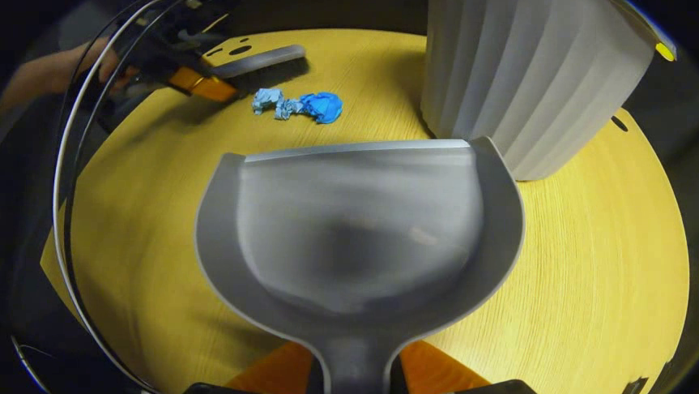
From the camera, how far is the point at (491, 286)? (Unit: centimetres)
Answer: 10.9
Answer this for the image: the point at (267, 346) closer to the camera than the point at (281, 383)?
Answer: no
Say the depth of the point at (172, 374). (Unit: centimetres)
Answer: 12.4
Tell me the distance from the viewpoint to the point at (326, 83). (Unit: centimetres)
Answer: 32.3
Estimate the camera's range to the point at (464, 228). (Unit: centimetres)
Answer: 15.9
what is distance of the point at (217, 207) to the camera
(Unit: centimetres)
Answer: 16.3
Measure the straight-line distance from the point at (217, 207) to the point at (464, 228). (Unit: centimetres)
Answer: 16.9
